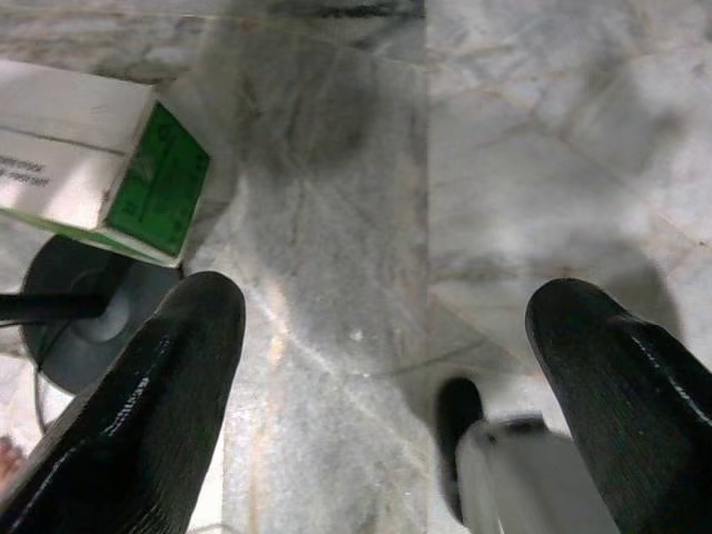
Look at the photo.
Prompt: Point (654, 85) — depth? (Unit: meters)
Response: Approx. 0.67 m.

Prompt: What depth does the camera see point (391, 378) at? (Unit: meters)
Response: Approx. 0.67 m.

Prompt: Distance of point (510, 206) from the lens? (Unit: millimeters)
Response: Approx. 675 mm.

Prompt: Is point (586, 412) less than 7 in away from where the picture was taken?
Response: Yes.

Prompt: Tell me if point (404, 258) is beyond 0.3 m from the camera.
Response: Yes.

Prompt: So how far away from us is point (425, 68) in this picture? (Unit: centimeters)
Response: Approx. 71 cm.

